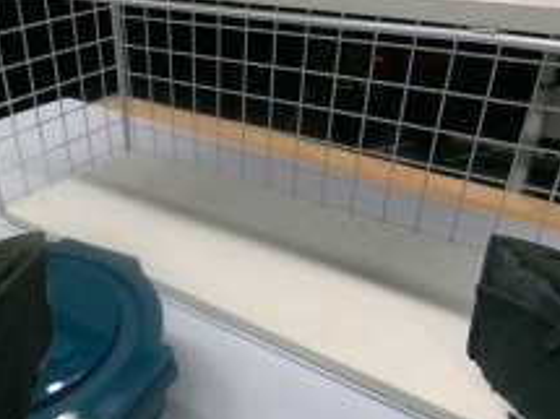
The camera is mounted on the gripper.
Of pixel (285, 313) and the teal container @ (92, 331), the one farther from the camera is pixel (285, 313).
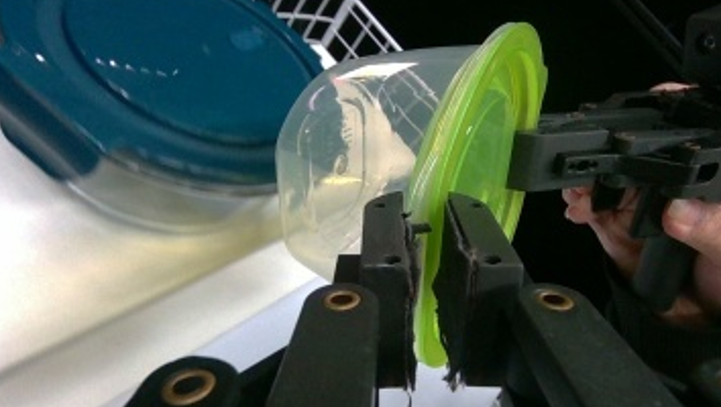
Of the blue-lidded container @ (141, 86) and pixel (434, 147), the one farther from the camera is the blue-lidded container @ (141, 86).
